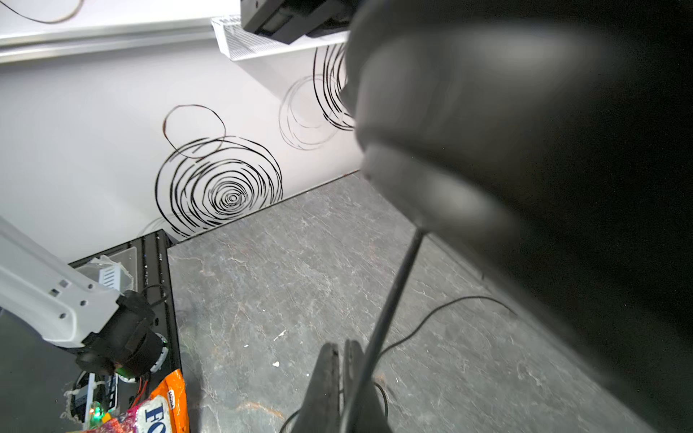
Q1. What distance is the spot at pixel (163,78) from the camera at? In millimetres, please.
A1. 473 millimetres

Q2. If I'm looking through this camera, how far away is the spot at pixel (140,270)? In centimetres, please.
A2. 53.6 centimetres

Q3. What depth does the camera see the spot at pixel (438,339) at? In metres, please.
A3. 0.427 metres

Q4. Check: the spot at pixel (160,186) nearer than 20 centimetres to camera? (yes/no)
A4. no

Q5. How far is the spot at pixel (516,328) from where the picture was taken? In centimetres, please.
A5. 43.8 centimetres

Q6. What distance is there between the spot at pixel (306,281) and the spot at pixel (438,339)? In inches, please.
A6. 10.6 inches

